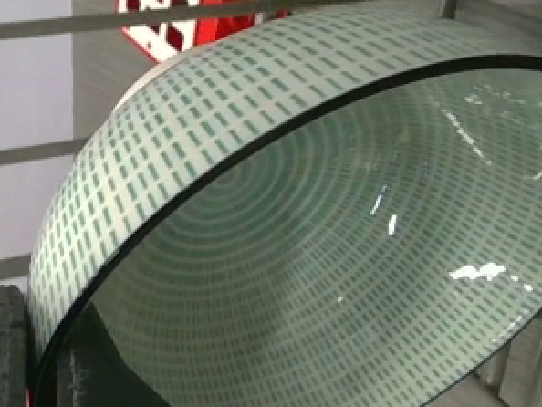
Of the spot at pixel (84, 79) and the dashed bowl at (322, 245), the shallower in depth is the dashed bowl at (322, 245).
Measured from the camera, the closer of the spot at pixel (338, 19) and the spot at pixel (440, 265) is the spot at pixel (338, 19).
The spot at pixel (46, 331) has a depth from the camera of 0.111 meters.
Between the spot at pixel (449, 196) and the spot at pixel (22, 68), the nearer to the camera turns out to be the spot at pixel (449, 196).
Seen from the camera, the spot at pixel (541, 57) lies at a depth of 0.125 meters.
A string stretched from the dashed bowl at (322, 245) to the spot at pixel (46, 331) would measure 0.091 meters.
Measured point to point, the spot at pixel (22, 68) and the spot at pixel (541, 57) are 0.543 meters apart.
